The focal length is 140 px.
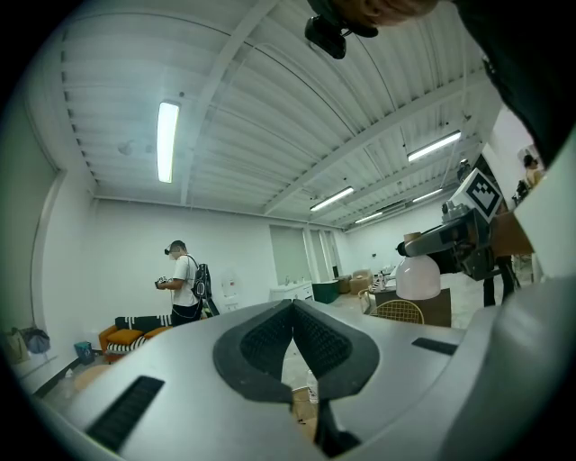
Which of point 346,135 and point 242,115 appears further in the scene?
point 346,135

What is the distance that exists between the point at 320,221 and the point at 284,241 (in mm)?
1934

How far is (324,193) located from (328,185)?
40.4cm

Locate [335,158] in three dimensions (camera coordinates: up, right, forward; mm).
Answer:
(1230, 736, 2075)

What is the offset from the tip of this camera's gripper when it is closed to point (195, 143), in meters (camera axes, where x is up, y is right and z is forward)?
(1.135, -1.176, 1.180)

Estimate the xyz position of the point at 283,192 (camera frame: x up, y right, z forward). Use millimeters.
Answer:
(903, -190, 3017)

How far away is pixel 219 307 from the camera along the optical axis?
2.366 meters

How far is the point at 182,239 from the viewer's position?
2310 millimetres

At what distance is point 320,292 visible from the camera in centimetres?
375.3

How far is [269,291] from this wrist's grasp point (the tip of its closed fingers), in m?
3.486

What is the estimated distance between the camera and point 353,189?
9.130 feet

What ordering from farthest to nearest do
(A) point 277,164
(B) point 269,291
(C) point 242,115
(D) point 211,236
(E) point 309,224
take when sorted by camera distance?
(E) point 309,224 > (B) point 269,291 > (D) point 211,236 > (A) point 277,164 > (C) point 242,115

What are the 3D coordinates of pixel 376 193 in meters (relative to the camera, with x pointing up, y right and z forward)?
(1.255, 2.747, 3.896)

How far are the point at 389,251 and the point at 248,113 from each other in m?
6.568

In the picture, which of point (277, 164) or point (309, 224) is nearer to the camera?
point (277, 164)

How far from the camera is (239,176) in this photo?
2338mm

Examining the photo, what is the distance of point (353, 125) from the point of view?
159.1cm

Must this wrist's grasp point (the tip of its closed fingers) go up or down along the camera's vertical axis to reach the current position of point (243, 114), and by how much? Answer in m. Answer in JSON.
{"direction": "up", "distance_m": 1.434}

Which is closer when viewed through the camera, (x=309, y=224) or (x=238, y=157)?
(x=238, y=157)

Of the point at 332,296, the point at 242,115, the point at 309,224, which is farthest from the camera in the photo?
the point at 309,224

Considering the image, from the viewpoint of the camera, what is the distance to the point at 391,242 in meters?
5.154

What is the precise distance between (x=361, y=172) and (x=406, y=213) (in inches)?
155.15

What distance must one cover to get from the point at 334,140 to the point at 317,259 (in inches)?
155.97

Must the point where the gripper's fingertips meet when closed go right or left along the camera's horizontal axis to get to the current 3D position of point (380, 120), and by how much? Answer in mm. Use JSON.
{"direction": "right", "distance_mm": 1306}

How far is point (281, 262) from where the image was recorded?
12.503ft

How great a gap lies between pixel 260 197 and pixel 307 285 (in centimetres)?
256.6

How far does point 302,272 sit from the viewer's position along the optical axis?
13.996 feet
